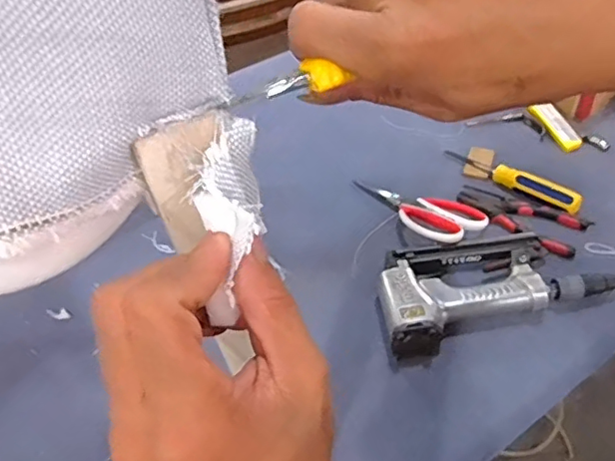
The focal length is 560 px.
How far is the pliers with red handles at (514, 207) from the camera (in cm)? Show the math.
Edge pixels: (456, 197), (575, 249)
Physical size across the view ≈ 16.1 cm
Size in pixels = √((575 − 456)² + (249 − 197)²) = 130 px
Distance from the camera = focal length × physical size / size in pixels = 560 × 16.1 / 130 = 69.4 cm
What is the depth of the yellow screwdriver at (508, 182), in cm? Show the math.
Edge pixels: (446, 152), (581, 206)
Physical size across the view ≈ 19.1 cm
Size in pixels = √((581 − 446)² + (206 − 152)²) = 145 px
Distance from the camera = focal length × physical size / size in pixels = 560 × 19.1 / 145 = 73.8 cm
